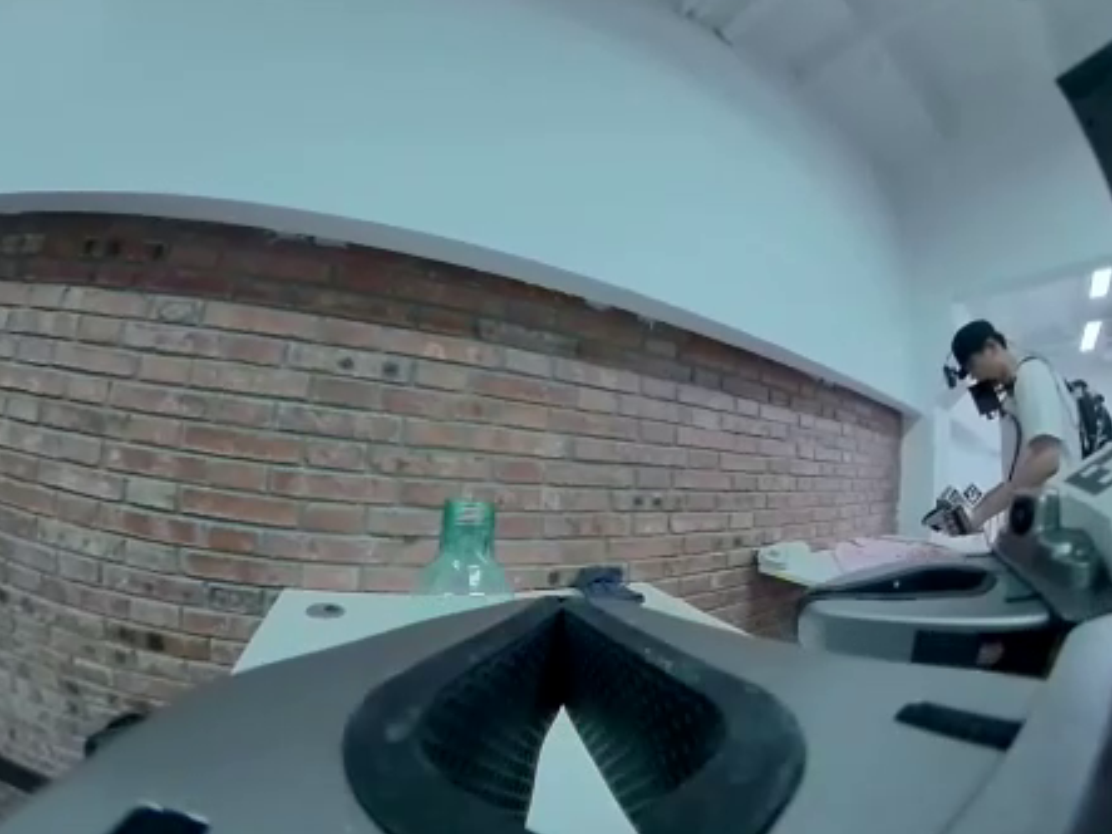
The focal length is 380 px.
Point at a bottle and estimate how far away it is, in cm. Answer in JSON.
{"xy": [463, 566], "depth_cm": 39.3}
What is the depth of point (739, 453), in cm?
103.8
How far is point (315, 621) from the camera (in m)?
0.48
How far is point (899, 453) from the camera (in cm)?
161.3
